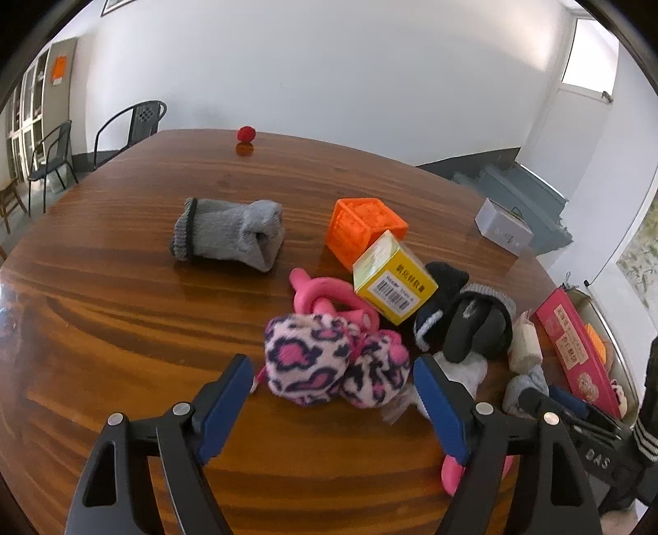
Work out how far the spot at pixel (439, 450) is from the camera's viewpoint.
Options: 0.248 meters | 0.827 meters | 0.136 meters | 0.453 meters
0.136 meters

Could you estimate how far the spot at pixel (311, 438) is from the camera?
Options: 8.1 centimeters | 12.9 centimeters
12.9 centimeters

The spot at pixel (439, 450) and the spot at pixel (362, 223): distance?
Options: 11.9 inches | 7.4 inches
7.4 inches

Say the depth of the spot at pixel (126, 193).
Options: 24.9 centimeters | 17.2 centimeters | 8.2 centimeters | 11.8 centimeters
24.9 centimeters

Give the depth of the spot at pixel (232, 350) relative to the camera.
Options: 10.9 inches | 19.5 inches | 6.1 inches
6.1 inches

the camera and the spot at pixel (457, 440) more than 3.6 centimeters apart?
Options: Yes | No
Yes

